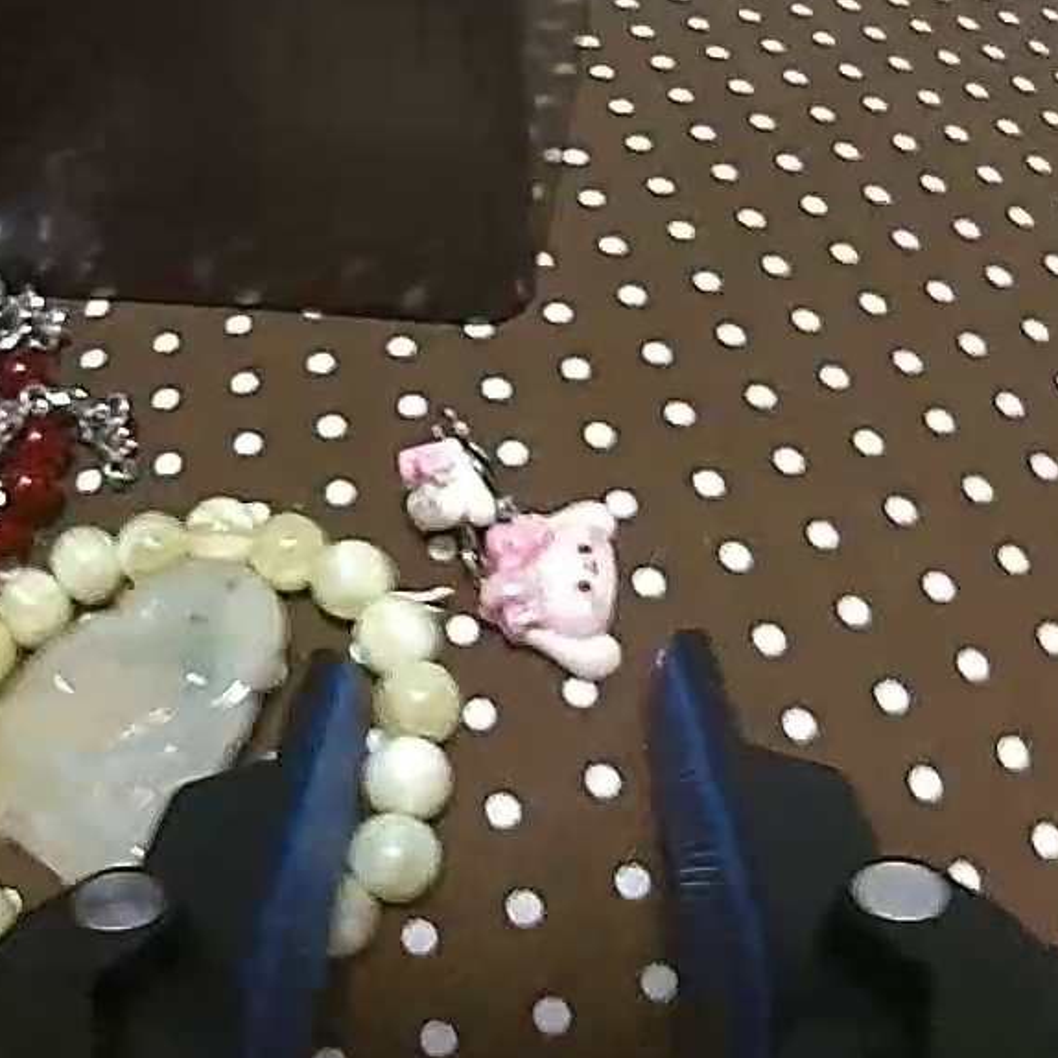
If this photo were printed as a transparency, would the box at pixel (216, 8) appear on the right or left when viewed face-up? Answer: Left.
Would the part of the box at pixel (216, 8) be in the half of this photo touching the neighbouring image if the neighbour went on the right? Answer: No.
